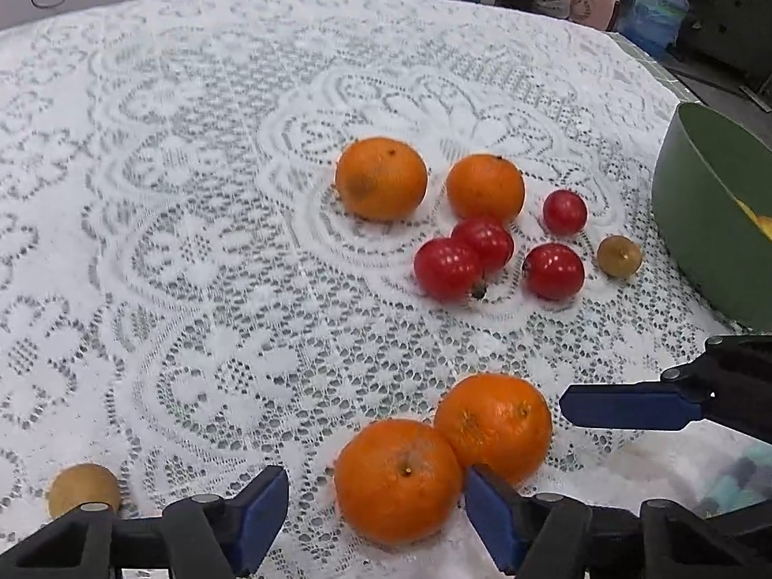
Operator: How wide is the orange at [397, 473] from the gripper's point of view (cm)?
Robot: approximately 4.3 cm
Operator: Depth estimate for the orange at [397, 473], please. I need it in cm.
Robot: approximately 16.1 cm
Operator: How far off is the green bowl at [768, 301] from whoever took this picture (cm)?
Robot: approximately 24.9 cm
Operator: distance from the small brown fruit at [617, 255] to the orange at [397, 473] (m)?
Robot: approximately 0.202 m
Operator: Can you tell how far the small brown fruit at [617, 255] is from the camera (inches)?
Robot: approximately 10.8 in
